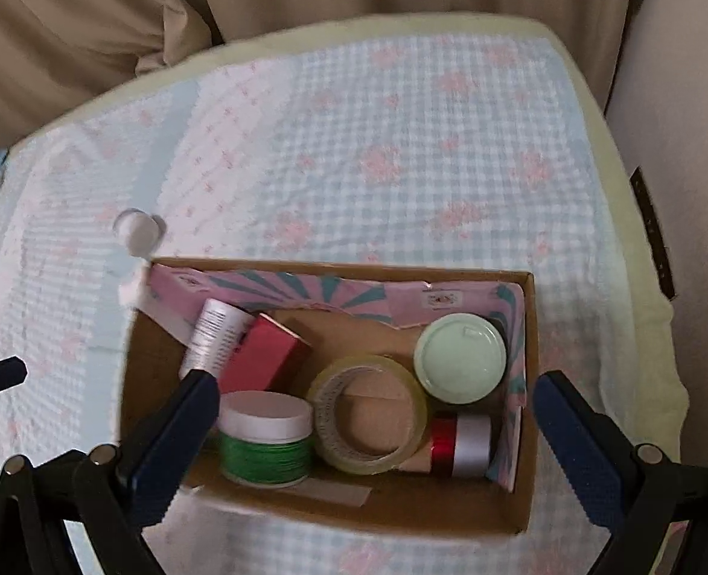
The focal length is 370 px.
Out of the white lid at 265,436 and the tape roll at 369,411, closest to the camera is the white lid.
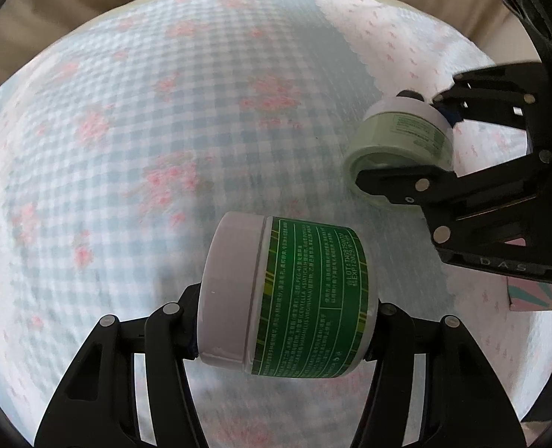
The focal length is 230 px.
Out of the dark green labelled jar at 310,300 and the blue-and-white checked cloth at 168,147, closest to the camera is the dark green labelled jar.
